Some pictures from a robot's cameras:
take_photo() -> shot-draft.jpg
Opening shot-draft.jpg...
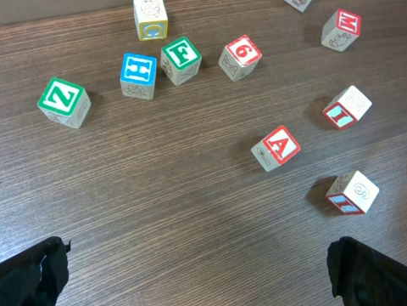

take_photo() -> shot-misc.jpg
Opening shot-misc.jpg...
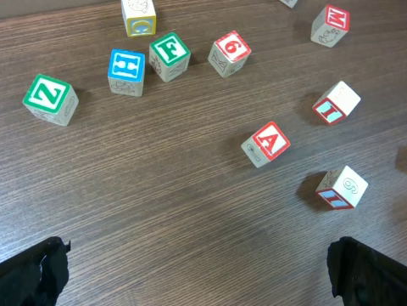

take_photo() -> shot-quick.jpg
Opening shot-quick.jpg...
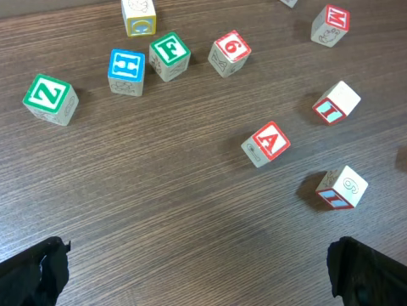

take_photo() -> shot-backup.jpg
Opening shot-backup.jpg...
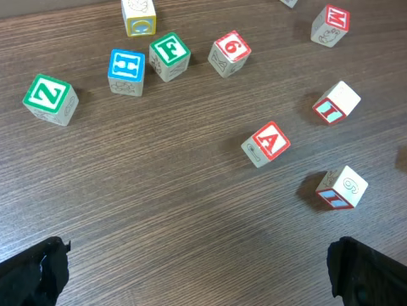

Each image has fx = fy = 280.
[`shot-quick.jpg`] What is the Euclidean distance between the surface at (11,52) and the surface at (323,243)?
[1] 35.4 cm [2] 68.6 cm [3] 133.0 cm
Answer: 1
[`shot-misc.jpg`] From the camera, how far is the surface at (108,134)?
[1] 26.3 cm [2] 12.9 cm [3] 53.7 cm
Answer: 1
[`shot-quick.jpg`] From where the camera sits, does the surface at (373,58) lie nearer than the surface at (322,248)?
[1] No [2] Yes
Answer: 1
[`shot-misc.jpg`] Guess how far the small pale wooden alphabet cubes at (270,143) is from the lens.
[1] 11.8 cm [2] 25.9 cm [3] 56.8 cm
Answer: 2
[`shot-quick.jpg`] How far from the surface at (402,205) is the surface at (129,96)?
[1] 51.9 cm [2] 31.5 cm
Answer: 2
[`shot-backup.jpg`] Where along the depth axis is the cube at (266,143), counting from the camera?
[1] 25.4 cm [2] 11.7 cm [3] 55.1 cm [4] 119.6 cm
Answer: 1
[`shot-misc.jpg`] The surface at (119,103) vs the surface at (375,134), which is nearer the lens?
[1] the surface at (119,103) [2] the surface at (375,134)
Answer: 1
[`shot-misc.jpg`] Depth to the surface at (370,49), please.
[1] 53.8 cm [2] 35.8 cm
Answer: 2
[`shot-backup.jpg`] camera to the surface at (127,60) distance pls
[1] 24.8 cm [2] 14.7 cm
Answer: 1
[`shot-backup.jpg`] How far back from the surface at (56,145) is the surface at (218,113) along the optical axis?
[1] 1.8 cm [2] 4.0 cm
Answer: 2
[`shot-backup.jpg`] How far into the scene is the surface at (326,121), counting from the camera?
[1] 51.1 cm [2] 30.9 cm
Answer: 2
